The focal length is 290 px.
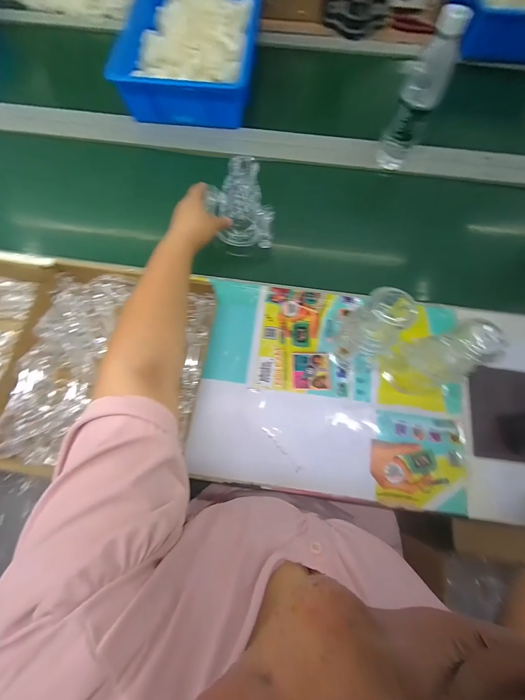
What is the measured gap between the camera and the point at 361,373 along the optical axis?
477mm

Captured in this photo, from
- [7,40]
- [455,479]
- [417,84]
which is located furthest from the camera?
[7,40]

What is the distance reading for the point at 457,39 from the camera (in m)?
0.428

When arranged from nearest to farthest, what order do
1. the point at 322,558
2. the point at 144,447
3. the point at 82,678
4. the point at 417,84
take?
1. the point at 82,678
2. the point at 144,447
3. the point at 322,558
4. the point at 417,84

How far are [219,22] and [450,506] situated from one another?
41.89 inches

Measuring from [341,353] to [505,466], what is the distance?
315 millimetres

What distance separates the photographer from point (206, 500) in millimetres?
518

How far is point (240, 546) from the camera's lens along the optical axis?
271 millimetres

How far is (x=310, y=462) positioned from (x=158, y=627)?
29.6cm

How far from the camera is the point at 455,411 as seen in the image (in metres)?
0.466

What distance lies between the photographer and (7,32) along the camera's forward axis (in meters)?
0.765

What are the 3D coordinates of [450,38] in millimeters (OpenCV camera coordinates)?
(278, -461, 430)

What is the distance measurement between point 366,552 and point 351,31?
1139 millimetres

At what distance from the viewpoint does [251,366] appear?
482mm

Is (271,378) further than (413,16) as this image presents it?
No

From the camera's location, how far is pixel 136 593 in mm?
185

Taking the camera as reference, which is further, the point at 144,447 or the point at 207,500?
the point at 207,500

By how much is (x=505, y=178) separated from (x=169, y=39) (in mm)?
854

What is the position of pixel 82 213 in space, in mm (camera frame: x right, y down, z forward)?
(-828, -629, 1342)

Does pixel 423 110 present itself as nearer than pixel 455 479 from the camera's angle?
No

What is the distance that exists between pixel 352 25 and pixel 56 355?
3.426 ft

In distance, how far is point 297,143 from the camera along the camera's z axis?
2.459 ft

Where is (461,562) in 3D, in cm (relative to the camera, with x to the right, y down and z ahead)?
(46.8, 49.8, 68.3)
